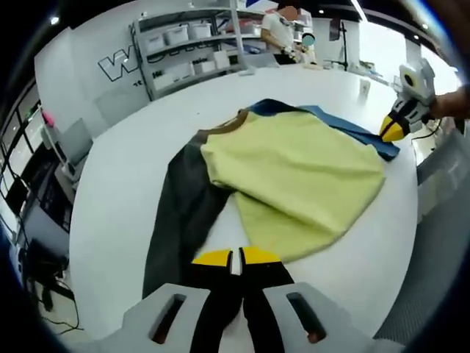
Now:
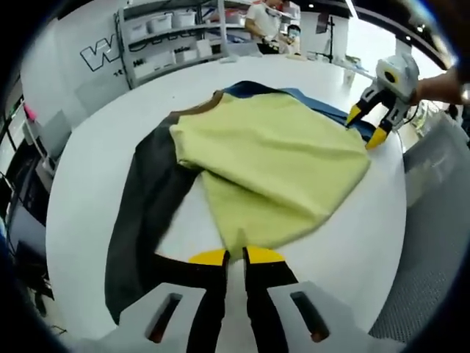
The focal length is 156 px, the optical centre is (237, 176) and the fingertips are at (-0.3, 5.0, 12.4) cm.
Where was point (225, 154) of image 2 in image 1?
[255, 175]
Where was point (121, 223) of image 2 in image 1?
[158, 238]
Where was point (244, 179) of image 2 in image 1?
[272, 199]
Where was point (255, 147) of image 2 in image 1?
[280, 168]
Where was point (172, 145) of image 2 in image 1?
[204, 166]
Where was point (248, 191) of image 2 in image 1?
[276, 211]
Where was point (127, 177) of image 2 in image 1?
[161, 194]
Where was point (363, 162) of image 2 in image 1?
[378, 179]
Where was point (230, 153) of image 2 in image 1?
[259, 174]
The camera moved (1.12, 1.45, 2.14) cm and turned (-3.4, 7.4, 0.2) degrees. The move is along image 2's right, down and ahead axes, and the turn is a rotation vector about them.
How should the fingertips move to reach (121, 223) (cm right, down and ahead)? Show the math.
In image 1: (158, 238)
Lens distortion: too large to triangulate
Depth ≈ 13.3 cm
Right of the camera ≈ -13.0 cm
Down from the camera ≈ 5.2 cm
From the fingertips = (right, down, depth) - fingertips = (-13.0, 5.2, 13.3) - (-0.3, 5.0, 12.4) = (-12.7, 0.2, 0.9) cm
Between the fingers? no
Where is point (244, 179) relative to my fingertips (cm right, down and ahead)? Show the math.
In image 1: (272, 199)
Lens distortion: too large to triangulate
Depth ≈ 16.1 cm
Right of the camera = (x - centre x) · depth / focal length = (244 - 237) · 16.1 / 156 = 0.7 cm
Down from the camera = (y - centre y) · depth / focal length = (179 - 176) · 16.1 / 156 = 0.3 cm
From the fingertips = (right, down, depth) - fingertips = (0.7, 0.3, 16.1) - (-0.3, 5.0, 12.4) = (1.0, -4.7, 3.7) cm
Between the fingers? no
